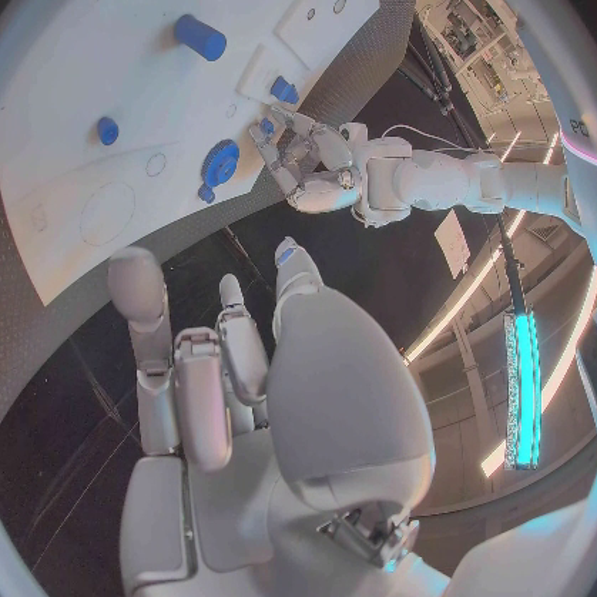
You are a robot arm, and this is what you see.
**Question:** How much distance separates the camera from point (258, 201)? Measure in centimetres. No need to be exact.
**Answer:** 50 centimetres

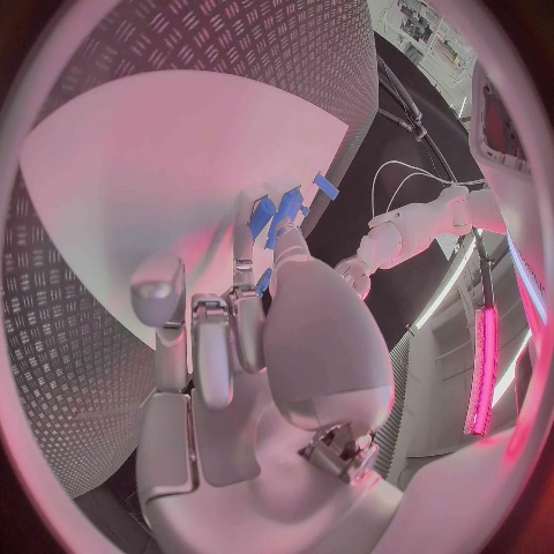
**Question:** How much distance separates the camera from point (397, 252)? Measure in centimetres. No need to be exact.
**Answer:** 31 centimetres

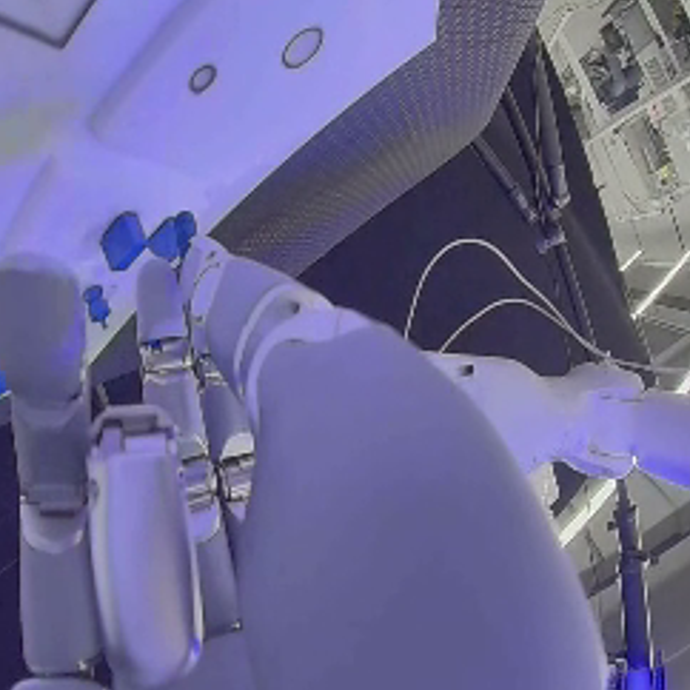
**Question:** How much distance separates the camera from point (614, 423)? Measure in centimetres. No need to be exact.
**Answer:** 41 centimetres

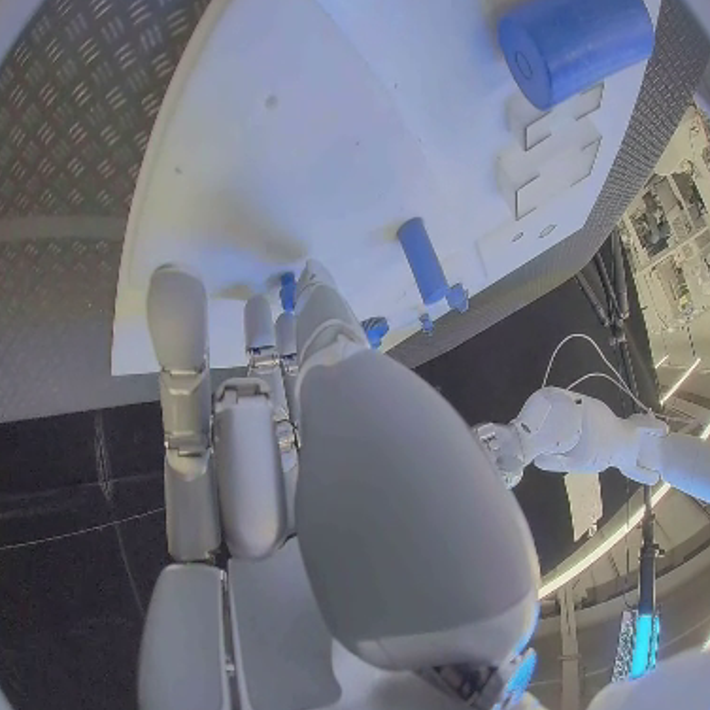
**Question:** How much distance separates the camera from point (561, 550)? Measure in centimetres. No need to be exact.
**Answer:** 82 centimetres

